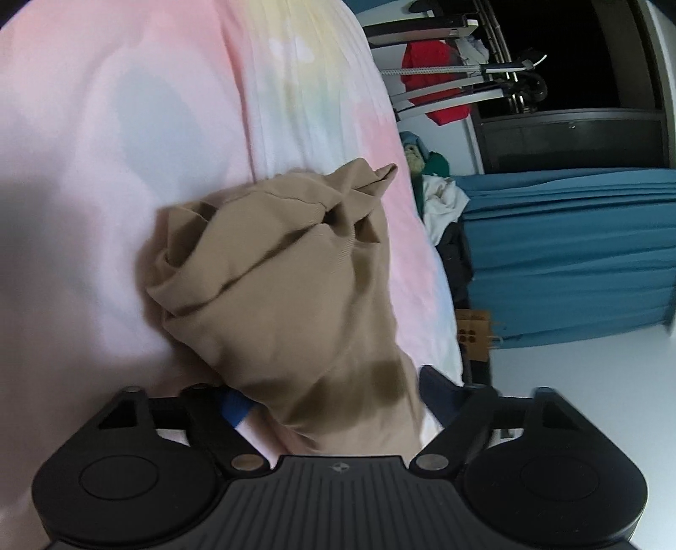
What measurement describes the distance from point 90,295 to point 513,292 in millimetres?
2115

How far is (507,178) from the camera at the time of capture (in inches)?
56.13

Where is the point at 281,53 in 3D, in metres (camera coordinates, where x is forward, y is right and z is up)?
(0.221, -0.056, 0.218)

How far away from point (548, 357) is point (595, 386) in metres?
0.447

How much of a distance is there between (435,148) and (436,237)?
0.609 metres

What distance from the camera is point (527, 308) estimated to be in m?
1.876

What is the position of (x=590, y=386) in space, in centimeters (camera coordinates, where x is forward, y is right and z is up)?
(156.9, 165.5, -61.9)

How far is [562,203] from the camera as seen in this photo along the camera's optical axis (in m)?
1.378

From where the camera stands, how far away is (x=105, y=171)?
0.295ft

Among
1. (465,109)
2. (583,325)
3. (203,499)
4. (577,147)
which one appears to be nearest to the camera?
(203,499)

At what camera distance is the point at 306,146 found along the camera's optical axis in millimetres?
248

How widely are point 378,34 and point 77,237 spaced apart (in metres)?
0.941

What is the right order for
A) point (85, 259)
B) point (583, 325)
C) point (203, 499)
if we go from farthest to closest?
1. point (583, 325)
2. point (85, 259)
3. point (203, 499)

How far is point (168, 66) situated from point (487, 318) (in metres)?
1.958

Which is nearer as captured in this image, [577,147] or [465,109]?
[465,109]

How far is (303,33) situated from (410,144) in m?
1.199

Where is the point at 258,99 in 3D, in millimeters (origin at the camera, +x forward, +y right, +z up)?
(191, -61, 140)

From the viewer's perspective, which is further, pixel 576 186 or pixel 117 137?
pixel 576 186

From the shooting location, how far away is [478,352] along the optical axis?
1.870 metres

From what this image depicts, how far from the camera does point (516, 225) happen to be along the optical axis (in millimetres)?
1564

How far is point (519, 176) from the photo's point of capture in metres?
1.392

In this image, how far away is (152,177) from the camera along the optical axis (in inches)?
4.41

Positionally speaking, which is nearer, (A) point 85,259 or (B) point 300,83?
(A) point 85,259
